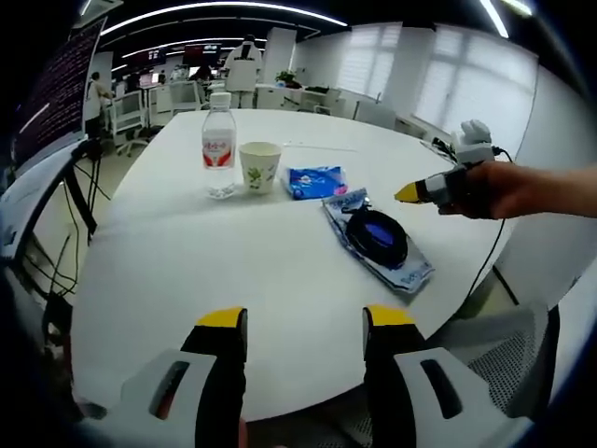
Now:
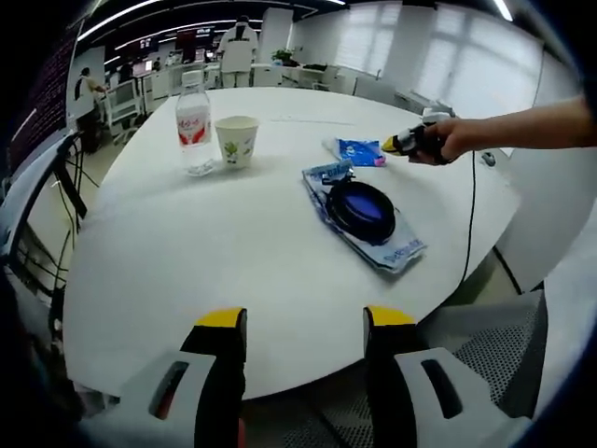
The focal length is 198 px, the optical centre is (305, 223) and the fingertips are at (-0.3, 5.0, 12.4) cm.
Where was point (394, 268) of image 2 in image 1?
[410, 289]
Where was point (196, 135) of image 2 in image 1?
[221, 158]
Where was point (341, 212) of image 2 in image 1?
[361, 239]
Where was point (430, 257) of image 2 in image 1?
[438, 278]
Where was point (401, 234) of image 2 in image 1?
[413, 258]
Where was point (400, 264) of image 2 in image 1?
[415, 285]
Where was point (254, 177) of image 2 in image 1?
[276, 203]
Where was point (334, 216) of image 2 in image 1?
[355, 243]
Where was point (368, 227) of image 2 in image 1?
[385, 252]
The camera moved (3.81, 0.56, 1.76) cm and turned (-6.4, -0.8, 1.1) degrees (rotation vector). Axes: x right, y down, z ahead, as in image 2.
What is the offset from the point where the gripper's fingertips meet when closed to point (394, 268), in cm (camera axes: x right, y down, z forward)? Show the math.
Match in image 1: (410, 289)
Lens distortion: too large to triangulate
Estimated depth ≈ 21.3 cm
Right of the camera ≈ 10.5 cm
Down from the camera ≈ 5.3 cm
Offset = (right, down, depth) − fingertips = (10.5, 5.3, 21.3) − (-0.3, 5.0, 12.4) = (10.8, 0.3, 8.9) cm
Is that point where the fingertips would close? no
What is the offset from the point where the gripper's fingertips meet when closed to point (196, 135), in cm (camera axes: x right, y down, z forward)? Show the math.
Match in image 1: (221, 158)
Lens distortion: too large to triangulate
Estimated depth ≈ 24.1 cm
Right of the camera ≈ -16.2 cm
Down from the camera ≈ -13.1 cm
Offset = (right, down, depth) − fingertips = (-16.2, -13.1, 24.1) − (-0.3, 5.0, 12.4) = (-15.9, -18.1, 11.7) cm
Is that point where the fingertips would close? no
